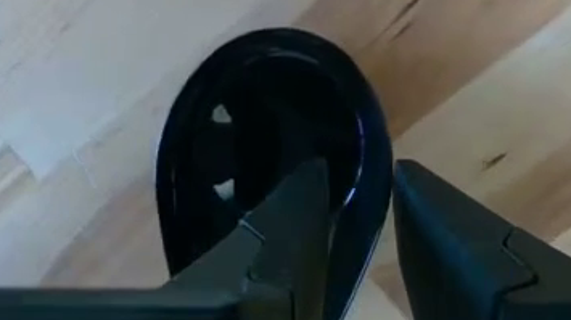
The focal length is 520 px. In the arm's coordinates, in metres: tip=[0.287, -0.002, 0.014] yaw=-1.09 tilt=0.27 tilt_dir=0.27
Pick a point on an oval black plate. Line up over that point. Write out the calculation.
Oval black plate: pixel (261, 116)
Where the gripper would land: (366, 183)
Error right in the image ≈ -0.023 m
Error up in the image ≈ 0.014 m
Image right, in the arm's axes = (cos(yaw), sin(yaw)) = (cos(-1.09), sin(-1.09)) = (0.462, -0.887)
Image up, in the arm's axes = (-sin(yaw), cos(yaw)) = (0.887, 0.462)
Move = error right * image right + error up * image up = -0.023 * (0.462, -0.887) + 0.014 * (0.887, 0.462) = (0.002, 0.027) m
New position = tip + move = (0.287, -0.002) + (0.002, 0.027) = (0.289, 0.025) m
Distance to move = sqrt(0.002^2 + 0.027^2) = 0.027 m
Lined up before moving (within 0.02 m)? 0.027 >= 0.02, so no
